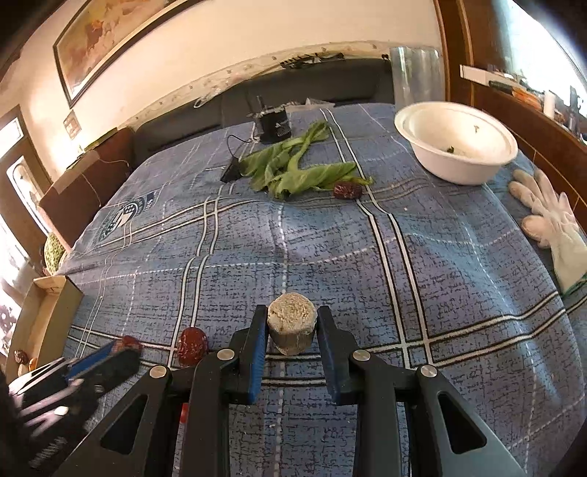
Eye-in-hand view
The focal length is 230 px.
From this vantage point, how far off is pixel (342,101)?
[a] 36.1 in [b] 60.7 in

a

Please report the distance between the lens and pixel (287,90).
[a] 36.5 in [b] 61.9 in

a

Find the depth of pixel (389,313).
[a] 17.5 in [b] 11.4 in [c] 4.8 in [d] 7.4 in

c

